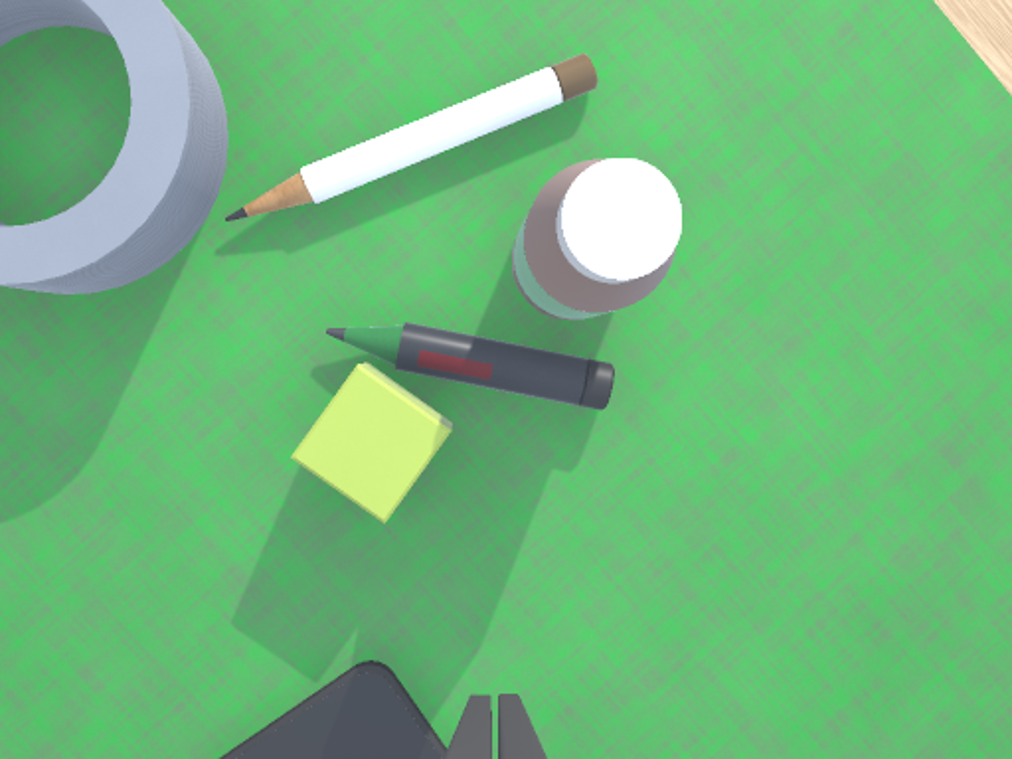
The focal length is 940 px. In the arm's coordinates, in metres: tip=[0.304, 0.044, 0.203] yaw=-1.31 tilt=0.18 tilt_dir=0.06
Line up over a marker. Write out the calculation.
Marker: at (487, 362)
Going straight down, the gripper lands at: (473, 498)
Offset right in the picture ~ 0.005 m
Offset up in the picture ~ 0.048 m
Picture right, in the arm's axes = (cos(yaw), sin(yaw)) = (cos(-1.31), sin(-1.31)) = (0.258, -0.966)
Picture up, in the arm's axes = (-sin(yaw), cos(yaw)) = (0.966, 0.258)
Move = offset right * picture right + offset up * picture up = 0.005 * (0.258, -0.966) + 0.048 * (0.966, 0.258) = (0.048, 0.008) m
Goal = tip + move = (0.304, 0.044) + (0.048, 0.008) = (0.352, 0.052) m
Length of the move = sqrt(0.048**2 + 0.008**2) = 0.049 m
Lined up before the move (within 0.02 m)? 0.049 >= 0.02, so no
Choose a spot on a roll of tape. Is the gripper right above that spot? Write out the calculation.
Roll of tape: at (151, 165)
Going straight down, the gripper lands at: (473, 498)
Offset right in the picture ~ -0.097 m
Offset up in the picture ~ 0.110 m
Picture right, in the arm's axes = (cos(yaw), sin(yaw)) = (cos(-1.31), sin(-1.31)) = (0.258, -0.966)
Picture up, in the arm's axes = (-sin(yaw), cos(yaw)) = (0.966, 0.258)
Move = offset right * picture right + offset up * picture up = -0.097 * (0.258, -0.966) + 0.110 * (0.966, 0.258) = (0.081, 0.122) m
Goal = tip + move = (0.304, 0.044) + (0.081, 0.122) = (0.385, 0.166) m
Length of the move = sqrt(0.081**2 + 0.122**2) = 0.146 m
Lined up (within 0.02 m)? 0.146 >= 0.02, so no
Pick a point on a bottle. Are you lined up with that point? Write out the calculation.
Bottle: at (597, 238)
Going straight down, the gripper lands at: (473, 498)
Offset right in the picture ~ 0.030 m
Offset up in the picture ~ 0.080 m
Picture right, in the arm's axes = (cos(yaw), sin(yaw)) = (cos(-1.31), sin(-1.31)) = (0.258, -0.966)
Picture up, in the arm's axes = (-sin(yaw), cos(yaw)) = (0.966, 0.258)
Move = offset right * picture right + offset up * picture up = 0.030 * (0.258, -0.966) + 0.080 * (0.966, 0.258) = (0.085, -0.008) m
Goal = tip + move = (0.304, 0.044) + (0.085, -0.008) = (0.389, 0.036) m
Length of the move = sqrt(0.085**2 + (-0.008)**2) = 0.085 m
Lined up (within 0.02 m)? 0.085 >= 0.02, so no
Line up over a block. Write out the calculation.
Block: at (372, 441)
Going straight down, the gripper lands at: (473, 498)
Offset right in the picture ~ -0.033 m
Offset up in the picture ~ 0.024 m
Picture right, in the arm's axes = (cos(yaw), sin(yaw)) = (cos(-1.31), sin(-1.31)) = (0.258, -0.966)
Picture up, in the arm's axes = (-sin(yaw), cos(yaw)) = (0.966, 0.258)
Move = offset right * picture right + offset up * picture up = -0.033 * (0.258, -0.966) + 0.024 * (0.966, 0.258) = (0.015, 0.038) m
Goal = tip + move = (0.304, 0.044) + (0.015, 0.038) = (0.319, 0.082) m
Length of the move = sqrt(0.015**2 + 0.038**2) = 0.041 m
Lined up before the move (within 0.02 m)? 0.041 >= 0.02, so no
